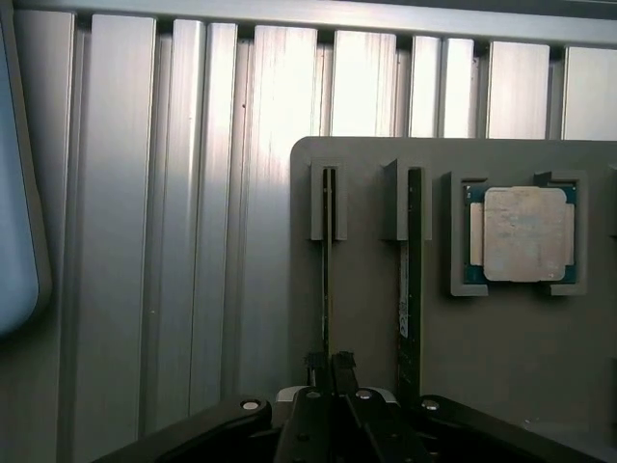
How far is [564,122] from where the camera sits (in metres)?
0.192

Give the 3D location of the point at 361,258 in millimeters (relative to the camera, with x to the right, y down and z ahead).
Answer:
(26, 10, 183)

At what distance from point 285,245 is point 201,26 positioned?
0.117 m

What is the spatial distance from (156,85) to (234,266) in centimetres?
9.8

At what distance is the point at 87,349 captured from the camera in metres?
0.184

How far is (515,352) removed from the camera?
0.607 feet

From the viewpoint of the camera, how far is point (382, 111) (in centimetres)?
19.0

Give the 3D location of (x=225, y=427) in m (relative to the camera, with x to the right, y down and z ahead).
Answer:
(-0.020, 0.045, 0.089)

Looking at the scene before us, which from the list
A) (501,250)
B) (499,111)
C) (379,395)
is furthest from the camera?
(499,111)

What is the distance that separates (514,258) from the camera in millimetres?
171

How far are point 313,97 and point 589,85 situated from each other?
142 millimetres

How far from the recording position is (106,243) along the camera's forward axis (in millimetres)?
184

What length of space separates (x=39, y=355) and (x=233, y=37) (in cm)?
18.3

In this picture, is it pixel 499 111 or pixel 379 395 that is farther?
pixel 499 111

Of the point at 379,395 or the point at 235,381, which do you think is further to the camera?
the point at 235,381

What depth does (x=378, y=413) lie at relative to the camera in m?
0.095

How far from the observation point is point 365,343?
0.598 ft

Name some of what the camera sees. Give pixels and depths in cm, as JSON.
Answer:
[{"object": "square silver processor chip", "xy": [523, 234], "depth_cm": 17.1}, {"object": "thin green ram", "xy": [328, 279], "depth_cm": 16.6}, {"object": "grey holder", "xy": [366, 318], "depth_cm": 18.2}]
